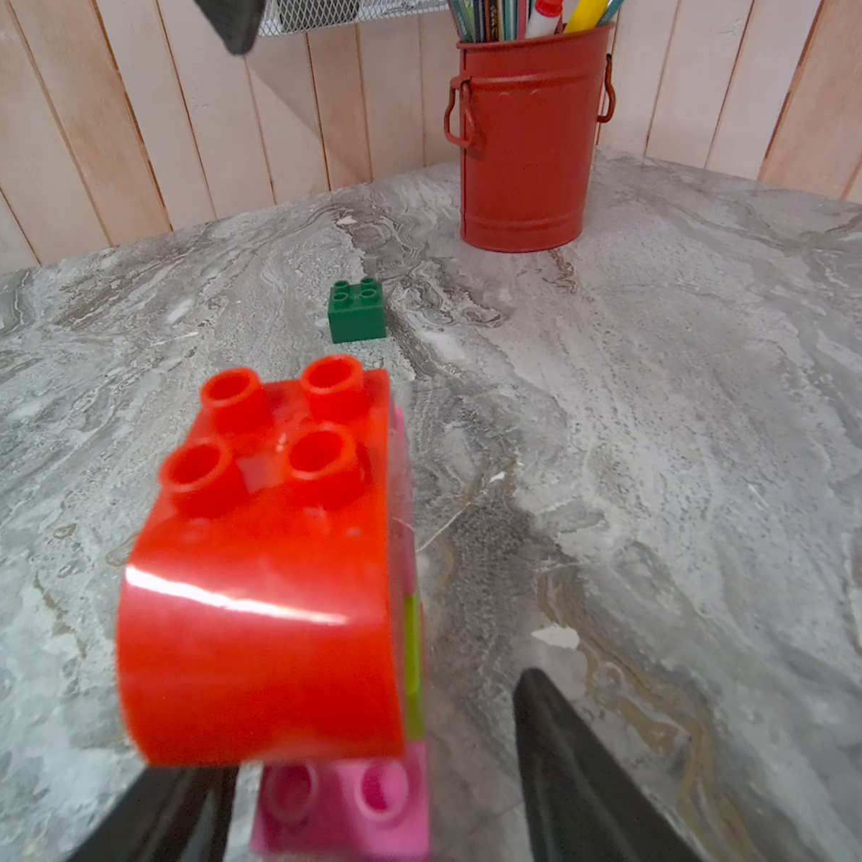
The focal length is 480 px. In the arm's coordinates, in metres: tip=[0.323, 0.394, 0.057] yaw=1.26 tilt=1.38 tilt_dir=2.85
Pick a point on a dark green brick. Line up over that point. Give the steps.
Dark green brick: at (353, 311)
Going straight down, the gripper lands at: (386, 699)
Gap right in the picture: about -0.022 m
Gap up in the picture: about 0.211 m
Picture right, in the arm's axes = (cos(yaw), sin(yaw)) = (cos(1.26), sin(1.26)) = (0.306, 0.952)
Picture up, in the arm's axes = (-sin(yaw), cos(yaw)) = (-0.952, 0.306)
Move = gap right * picture right + gap up * picture up = -0.022 * (0.306, 0.952) + 0.211 * (-0.952, 0.306) = (-0.208, 0.044) m
New position = tip + move = (0.323, 0.394) + (-0.208, 0.044) = (0.115, 0.438) m
Distance to move = sqrt((-0.208)^2 + 0.044^2) = 0.213 m
Already lined up (within 0.02 m)? 0.213 >= 0.02, so no
